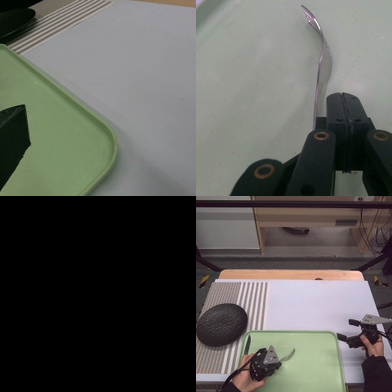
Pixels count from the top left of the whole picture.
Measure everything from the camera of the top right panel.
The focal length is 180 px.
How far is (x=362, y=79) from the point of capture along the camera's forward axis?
0.124m

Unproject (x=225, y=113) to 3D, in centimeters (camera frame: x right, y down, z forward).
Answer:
(-4.7, 1.1, 13.5)

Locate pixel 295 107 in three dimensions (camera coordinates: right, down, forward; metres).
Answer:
(0.001, 0.007, 0.127)

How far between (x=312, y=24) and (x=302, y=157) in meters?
0.120

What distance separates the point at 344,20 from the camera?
0.143m

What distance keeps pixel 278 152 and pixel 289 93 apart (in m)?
0.041

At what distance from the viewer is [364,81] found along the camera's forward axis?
0.405 ft

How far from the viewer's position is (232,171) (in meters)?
0.121

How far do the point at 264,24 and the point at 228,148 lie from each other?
0.332 ft

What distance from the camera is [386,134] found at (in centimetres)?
6.6

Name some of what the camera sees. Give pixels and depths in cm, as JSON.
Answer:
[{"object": "fork", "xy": [323, 61], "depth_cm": 13.4}]

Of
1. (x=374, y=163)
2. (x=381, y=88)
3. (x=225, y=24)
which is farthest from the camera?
(x=225, y=24)

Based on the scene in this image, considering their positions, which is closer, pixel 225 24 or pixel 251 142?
pixel 251 142

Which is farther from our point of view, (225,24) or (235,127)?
(225,24)

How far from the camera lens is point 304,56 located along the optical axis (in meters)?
0.139

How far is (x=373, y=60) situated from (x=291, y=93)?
6.6 cm

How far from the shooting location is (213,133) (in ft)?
0.431

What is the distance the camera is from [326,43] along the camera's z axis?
0.139 meters
